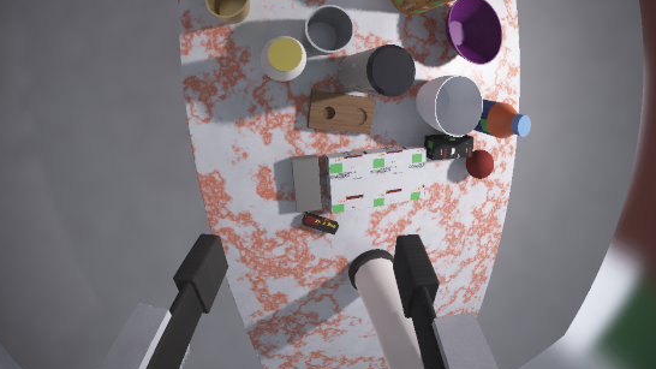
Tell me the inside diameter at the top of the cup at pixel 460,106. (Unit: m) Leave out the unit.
0.084
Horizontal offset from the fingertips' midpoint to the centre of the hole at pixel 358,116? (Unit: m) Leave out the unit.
0.109
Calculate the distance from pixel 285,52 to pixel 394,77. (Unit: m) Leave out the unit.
0.107
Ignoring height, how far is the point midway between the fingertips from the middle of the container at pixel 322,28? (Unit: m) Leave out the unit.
0.149
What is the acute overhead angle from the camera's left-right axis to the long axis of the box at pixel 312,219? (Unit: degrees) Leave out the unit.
25
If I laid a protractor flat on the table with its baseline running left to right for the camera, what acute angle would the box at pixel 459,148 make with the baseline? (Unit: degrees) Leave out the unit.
1
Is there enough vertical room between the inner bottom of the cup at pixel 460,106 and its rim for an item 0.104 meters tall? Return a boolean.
false
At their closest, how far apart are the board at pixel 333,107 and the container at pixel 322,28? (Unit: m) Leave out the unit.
0.048
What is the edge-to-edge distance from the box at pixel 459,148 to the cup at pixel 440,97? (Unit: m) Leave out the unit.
0.015
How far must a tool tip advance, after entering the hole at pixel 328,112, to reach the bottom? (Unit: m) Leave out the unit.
0.007
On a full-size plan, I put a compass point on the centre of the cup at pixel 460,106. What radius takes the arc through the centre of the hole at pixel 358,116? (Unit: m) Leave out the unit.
0.131
